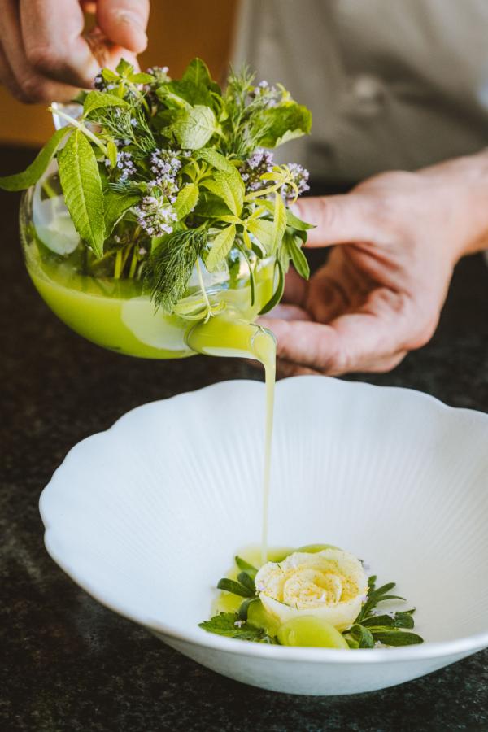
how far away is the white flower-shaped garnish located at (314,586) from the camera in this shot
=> 54.4 cm
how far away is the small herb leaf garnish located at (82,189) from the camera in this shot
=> 52.2 cm
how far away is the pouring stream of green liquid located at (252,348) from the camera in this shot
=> 55.7 cm
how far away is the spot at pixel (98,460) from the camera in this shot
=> 57.1 cm
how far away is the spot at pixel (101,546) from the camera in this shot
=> 53.7 cm
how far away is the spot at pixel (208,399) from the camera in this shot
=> 62.4 cm
